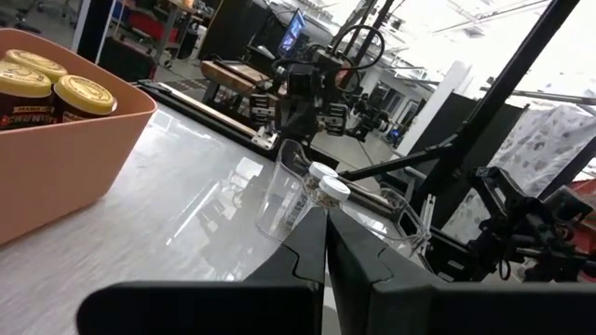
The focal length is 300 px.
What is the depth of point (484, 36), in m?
3.860
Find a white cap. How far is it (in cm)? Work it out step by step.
Pixel: (331, 186)
Edges: (321, 180), (347, 196)
Size in the image = √((347 − 321)² + (196 − 180)²) = 31 px
Real size ≈ 4.1 cm
Depth = focal length × real size / size in the image = 300 × 4.1 / 31 = 39.7 cm
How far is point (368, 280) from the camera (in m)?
0.061
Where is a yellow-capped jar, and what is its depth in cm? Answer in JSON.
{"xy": [84, 101], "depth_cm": 27.9}
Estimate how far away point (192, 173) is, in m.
0.472
